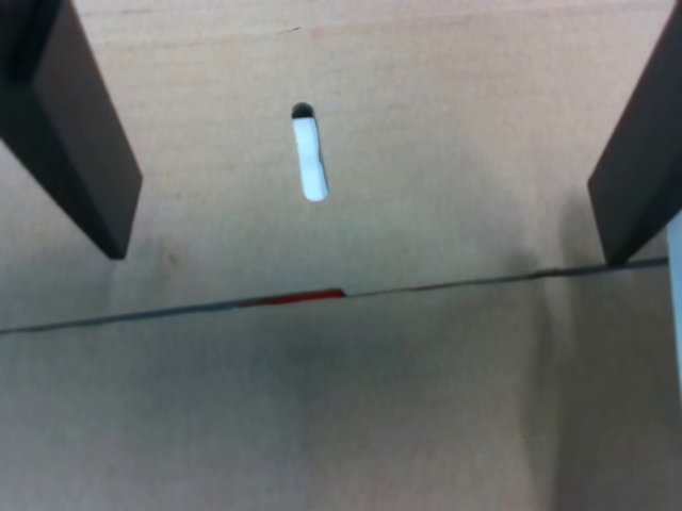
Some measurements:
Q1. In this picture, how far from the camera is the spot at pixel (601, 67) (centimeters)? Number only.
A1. 16.1

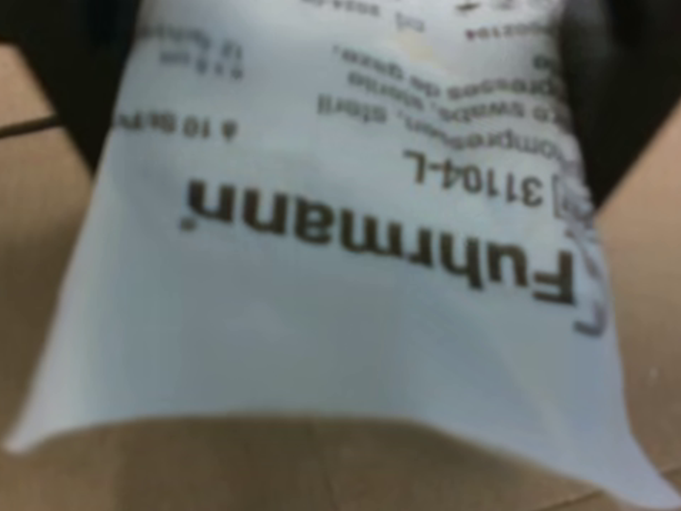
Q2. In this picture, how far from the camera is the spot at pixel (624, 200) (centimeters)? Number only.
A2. 12.5

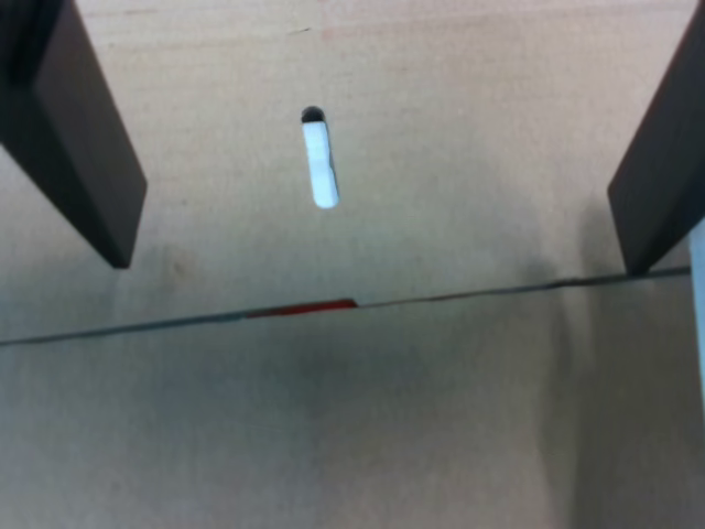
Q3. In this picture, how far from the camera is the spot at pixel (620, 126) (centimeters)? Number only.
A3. 15.2

